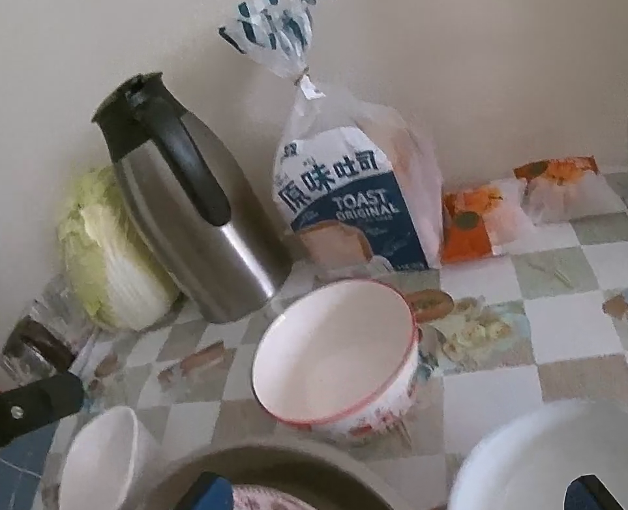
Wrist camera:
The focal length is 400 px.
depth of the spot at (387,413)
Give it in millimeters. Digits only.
218
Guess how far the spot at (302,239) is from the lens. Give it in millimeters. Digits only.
373
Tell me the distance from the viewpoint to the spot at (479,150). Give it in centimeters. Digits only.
42
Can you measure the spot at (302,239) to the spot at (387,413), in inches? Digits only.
8
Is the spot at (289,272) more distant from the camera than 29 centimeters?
yes
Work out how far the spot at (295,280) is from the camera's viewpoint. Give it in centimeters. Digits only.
44
